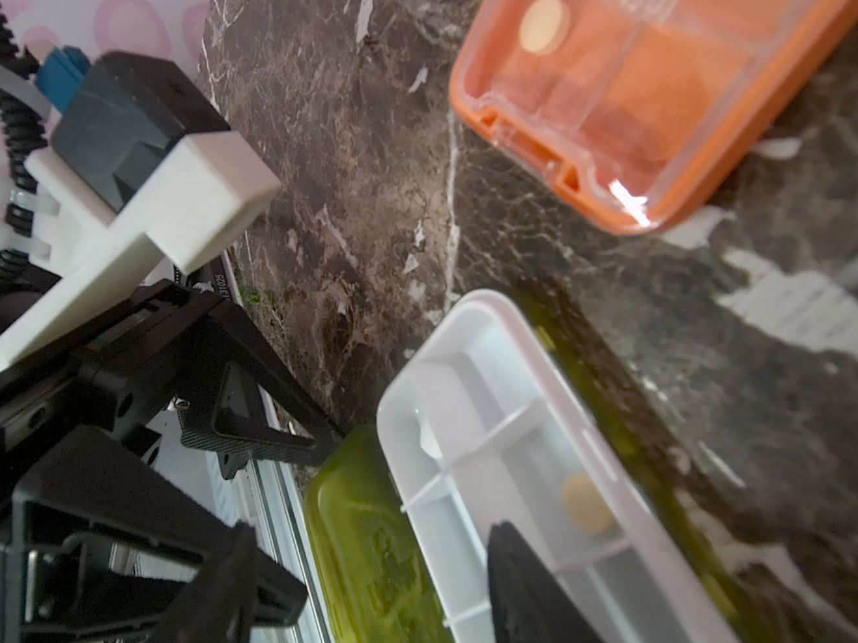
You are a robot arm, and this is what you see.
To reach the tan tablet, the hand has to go right.
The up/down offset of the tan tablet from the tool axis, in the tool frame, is 0.1 cm up.
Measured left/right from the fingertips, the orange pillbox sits 5.8 cm right.
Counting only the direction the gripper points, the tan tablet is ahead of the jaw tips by 1.0 cm.
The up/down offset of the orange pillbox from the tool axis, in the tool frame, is 8.9 cm up.
